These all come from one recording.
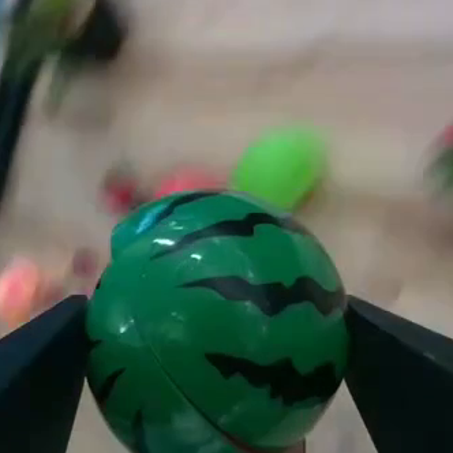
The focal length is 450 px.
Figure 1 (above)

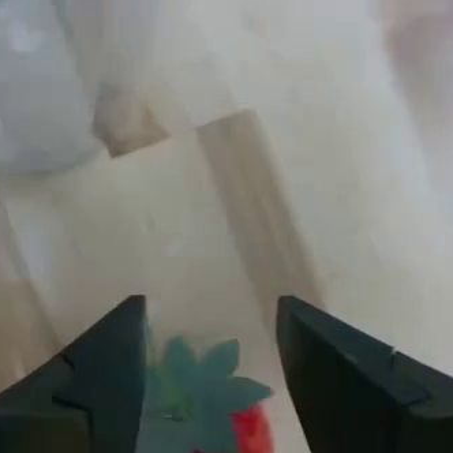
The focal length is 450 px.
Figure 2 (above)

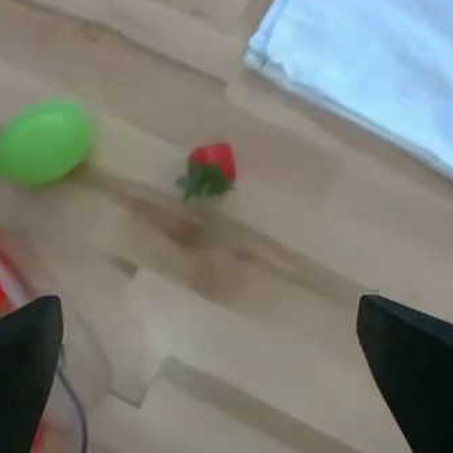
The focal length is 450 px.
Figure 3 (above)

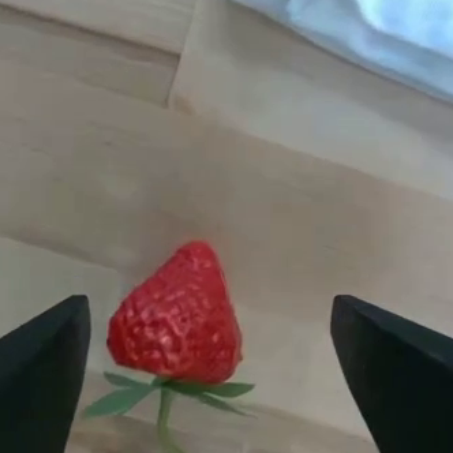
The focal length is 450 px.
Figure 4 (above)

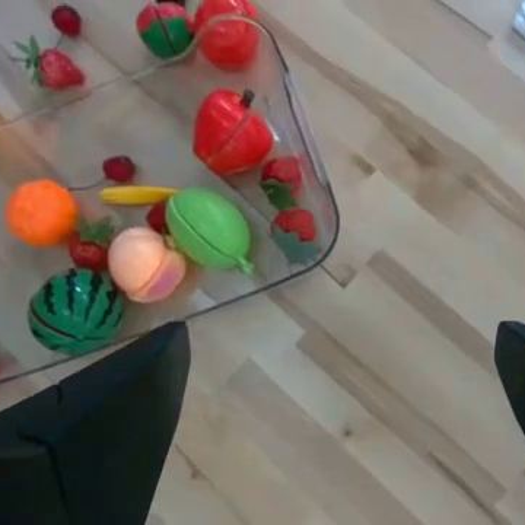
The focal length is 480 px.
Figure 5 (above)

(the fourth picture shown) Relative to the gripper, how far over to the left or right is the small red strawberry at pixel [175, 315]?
Left by 0.012 meters
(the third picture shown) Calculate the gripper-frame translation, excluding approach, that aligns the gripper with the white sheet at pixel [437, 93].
Right by 0.164 meters, up by 0.043 meters
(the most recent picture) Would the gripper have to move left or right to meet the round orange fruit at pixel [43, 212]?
Left
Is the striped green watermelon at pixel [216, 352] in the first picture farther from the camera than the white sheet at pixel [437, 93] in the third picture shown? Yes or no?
No
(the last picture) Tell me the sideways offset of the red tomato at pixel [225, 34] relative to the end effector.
Left by 0.076 meters
